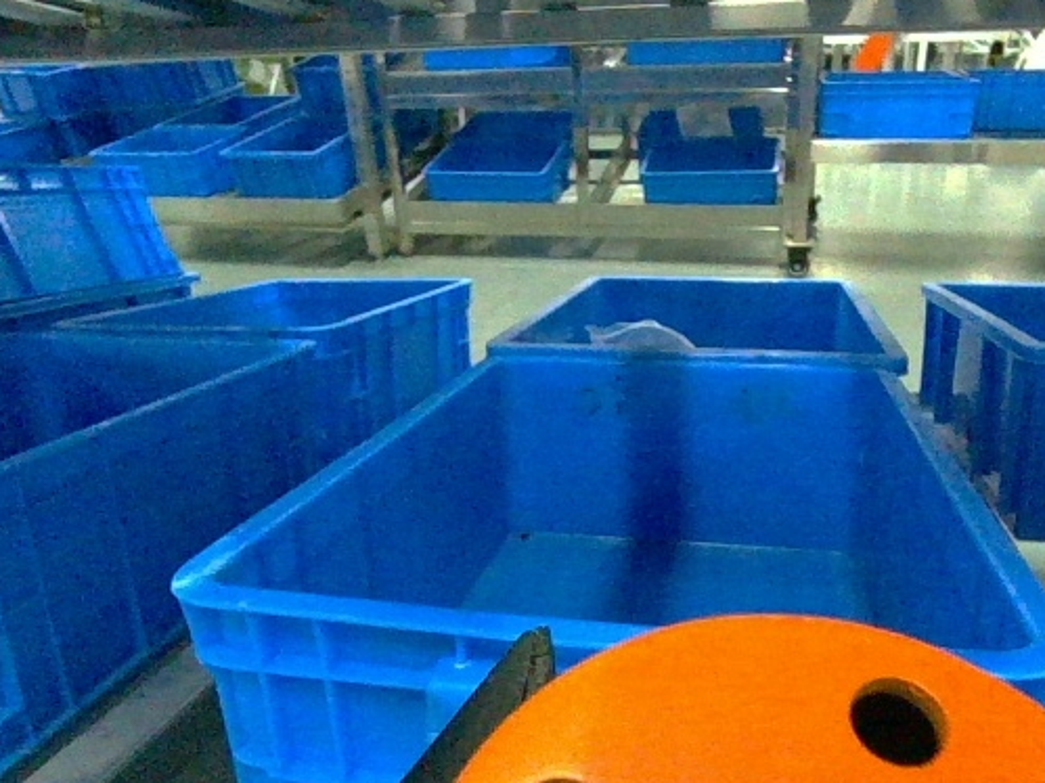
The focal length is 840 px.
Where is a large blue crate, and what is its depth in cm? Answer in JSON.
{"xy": [599, 501], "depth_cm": 71.3}
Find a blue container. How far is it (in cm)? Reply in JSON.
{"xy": [97, 459], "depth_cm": 50.2}
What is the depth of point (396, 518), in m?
0.49
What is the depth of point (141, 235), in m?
1.16
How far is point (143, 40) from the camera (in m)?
1.04
